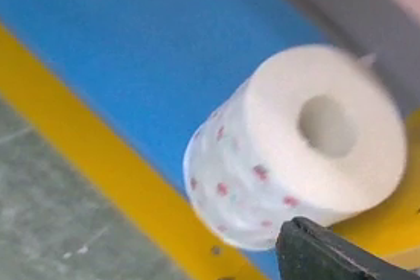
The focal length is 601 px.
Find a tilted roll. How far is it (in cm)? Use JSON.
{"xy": [297, 168], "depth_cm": 34.4}
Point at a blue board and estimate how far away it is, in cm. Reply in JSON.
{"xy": [145, 8], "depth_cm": 48.8}
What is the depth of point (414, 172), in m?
0.380
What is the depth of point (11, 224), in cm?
55.4
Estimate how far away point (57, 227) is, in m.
0.563
